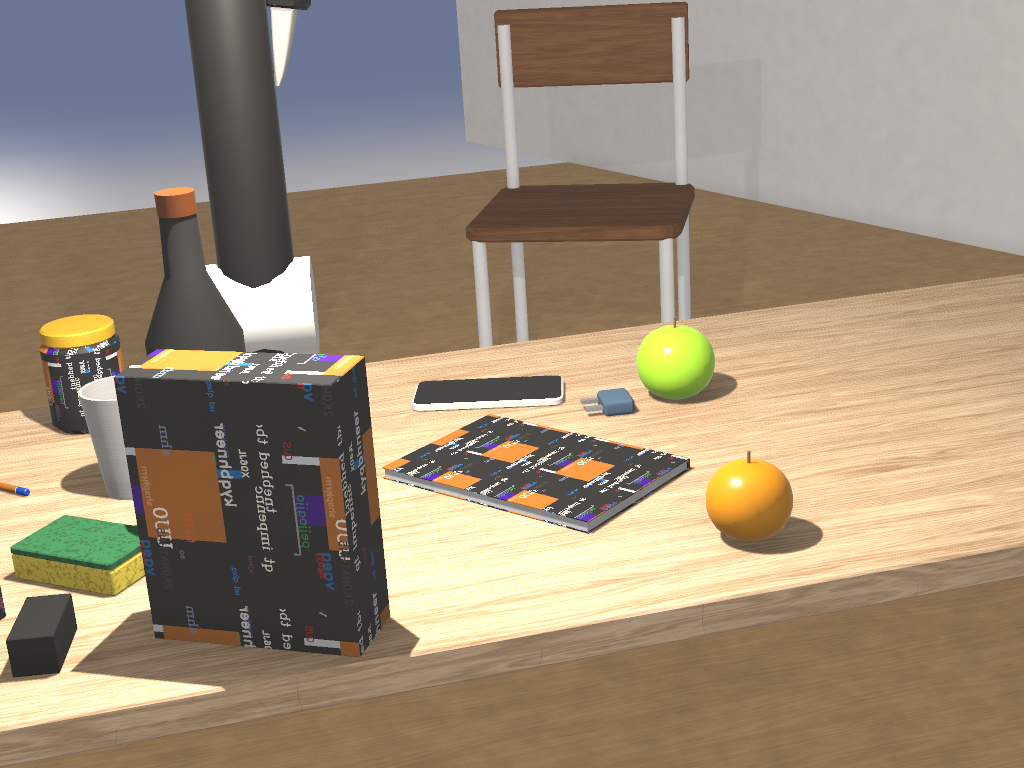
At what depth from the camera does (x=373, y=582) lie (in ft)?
3.429

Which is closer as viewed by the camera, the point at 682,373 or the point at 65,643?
the point at 65,643

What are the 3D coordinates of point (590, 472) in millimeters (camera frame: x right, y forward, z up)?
(69, 1287, -78)

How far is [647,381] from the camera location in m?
1.462

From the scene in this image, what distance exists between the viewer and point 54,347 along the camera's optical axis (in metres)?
1.461

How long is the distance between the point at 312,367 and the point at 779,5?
412.0 cm

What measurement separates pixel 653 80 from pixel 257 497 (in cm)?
234.1

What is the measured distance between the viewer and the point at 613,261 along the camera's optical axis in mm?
4443

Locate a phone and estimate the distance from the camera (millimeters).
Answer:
(488, 393), 1508 millimeters

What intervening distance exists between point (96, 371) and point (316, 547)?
55.8 centimetres

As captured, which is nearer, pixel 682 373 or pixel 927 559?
pixel 927 559

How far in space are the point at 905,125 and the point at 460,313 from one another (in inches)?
60.62

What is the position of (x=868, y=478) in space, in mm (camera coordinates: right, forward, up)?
(309, 1266, -82)

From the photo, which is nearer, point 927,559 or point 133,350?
point 927,559

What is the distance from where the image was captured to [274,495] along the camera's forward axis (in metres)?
1.000

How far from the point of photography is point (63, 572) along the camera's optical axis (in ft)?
3.782

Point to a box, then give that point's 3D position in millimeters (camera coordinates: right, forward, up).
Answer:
[256,498], at (-176, 1005, -79)

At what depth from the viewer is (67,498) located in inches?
52.45

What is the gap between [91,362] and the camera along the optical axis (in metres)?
1.465
